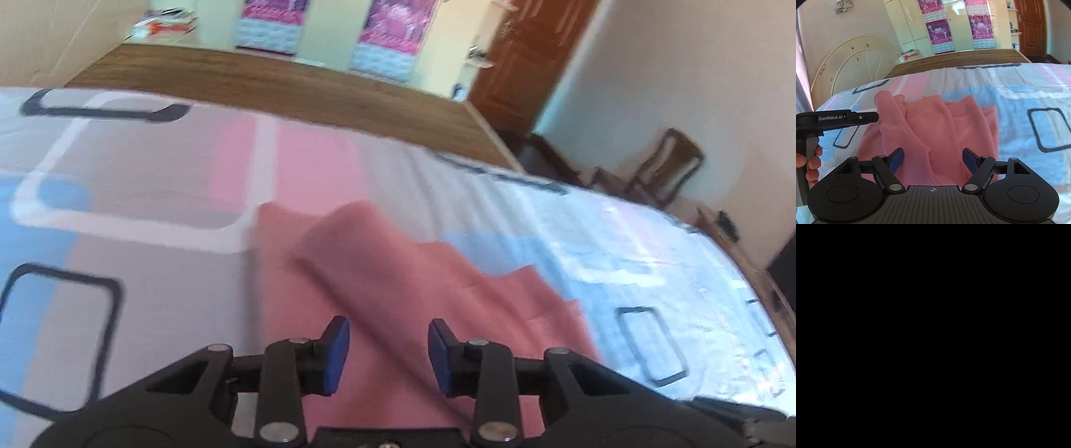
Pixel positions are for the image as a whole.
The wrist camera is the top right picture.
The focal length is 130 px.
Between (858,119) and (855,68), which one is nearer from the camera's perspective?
(858,119)

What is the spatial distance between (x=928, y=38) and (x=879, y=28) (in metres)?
0.90

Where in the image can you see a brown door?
(1031, 26)

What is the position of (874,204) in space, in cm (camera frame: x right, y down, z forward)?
(-2.5, 3.7, 4.2)

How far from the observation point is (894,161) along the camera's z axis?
10.1cm

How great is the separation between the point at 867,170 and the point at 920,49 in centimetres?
254.6

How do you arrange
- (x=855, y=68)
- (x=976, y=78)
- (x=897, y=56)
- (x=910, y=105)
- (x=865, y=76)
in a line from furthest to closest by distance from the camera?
(x=897, y=56), (x=865, y=76), (x=855, y=68), (x=976, y=78), (x=910, y=105)

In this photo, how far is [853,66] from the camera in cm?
116.8

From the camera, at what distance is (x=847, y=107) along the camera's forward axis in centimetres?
49.8

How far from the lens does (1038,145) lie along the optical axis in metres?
0.17

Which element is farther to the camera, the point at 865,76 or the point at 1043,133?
the point at 865,76

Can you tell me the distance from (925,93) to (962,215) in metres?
0.35

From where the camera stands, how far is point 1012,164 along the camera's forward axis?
72 mm

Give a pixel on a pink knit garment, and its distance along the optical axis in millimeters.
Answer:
(933,124), 232 millimeters

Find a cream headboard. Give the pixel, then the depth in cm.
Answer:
(853,65), 116.0 cm

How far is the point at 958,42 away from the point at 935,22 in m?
0.57

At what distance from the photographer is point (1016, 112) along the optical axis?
0.760ft

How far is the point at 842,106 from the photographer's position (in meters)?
0.53

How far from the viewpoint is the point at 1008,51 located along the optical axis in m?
1.36

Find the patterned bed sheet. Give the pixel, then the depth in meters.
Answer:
(1019, 103), 0.245 meters

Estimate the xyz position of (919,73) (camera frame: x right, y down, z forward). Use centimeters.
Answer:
(-5.9, -18.3, 50.0)
